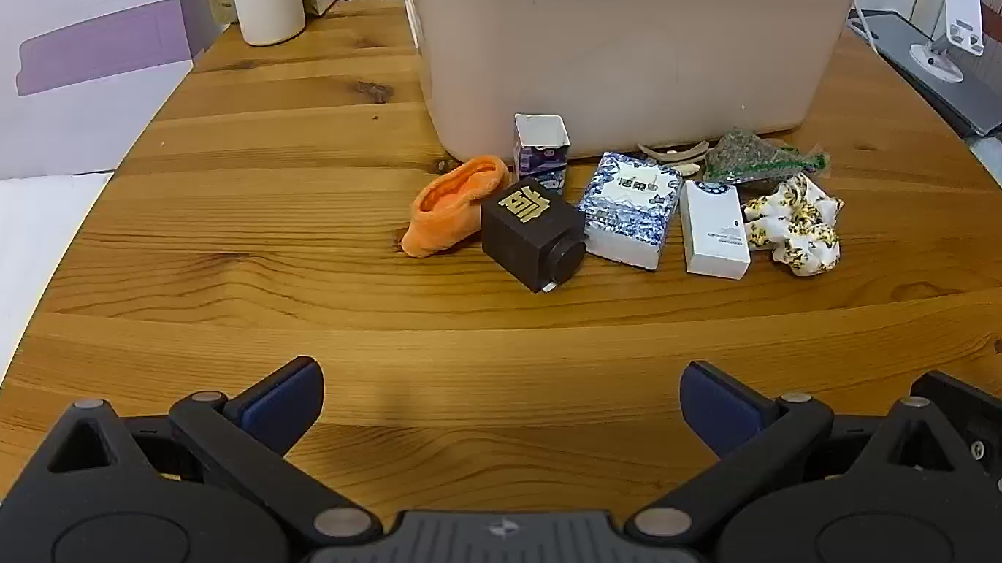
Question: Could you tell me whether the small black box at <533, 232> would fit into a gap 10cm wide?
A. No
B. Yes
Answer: B

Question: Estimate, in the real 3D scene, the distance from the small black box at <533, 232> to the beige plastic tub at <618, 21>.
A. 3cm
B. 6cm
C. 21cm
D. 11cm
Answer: D

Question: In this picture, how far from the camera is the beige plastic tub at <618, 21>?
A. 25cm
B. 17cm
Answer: A

